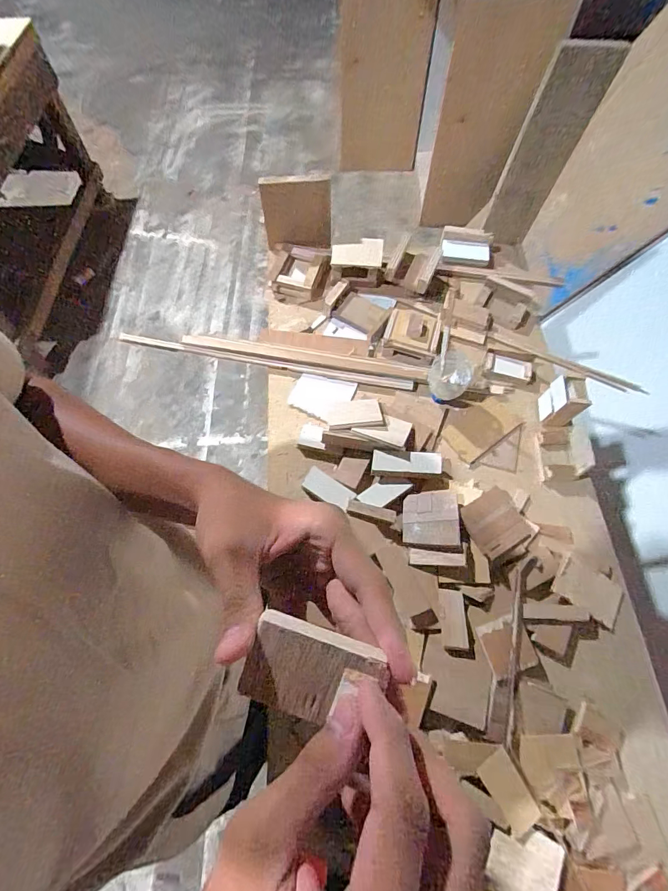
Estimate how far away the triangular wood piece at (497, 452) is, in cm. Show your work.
Opposite edges: (471, 468), (522, 425)
Actual size ~ 11.2 cm
Apparent size = sqrt((522 - 471)**2 + (468 - 425)**2) = 67 px
Focal length ~ 410 px
Distance = focal length * actual size / apparent size = 410 * 11.2 / 67 = 68.5 cm
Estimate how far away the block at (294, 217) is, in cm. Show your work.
Opposite edges: (294, 176), (294, 245)
Actual size ~ 13.2 cm
Apparent size = 245 - 176 = 69 px
Distance = focal length * actual size / apparent size = 410 * 13.2 / 69 = 78.4 cm
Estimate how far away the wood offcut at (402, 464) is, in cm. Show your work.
Opposite edges: (371, 462), (442, 464)
Actual size ~ 11.1 cm
Apparent size = sqrt((442 - 371)**2 + (464 - 462)**2) = 71 px
Distance = focal length * actual size / apparent size = 410 * 11.1 / 71 = 64.1 cm
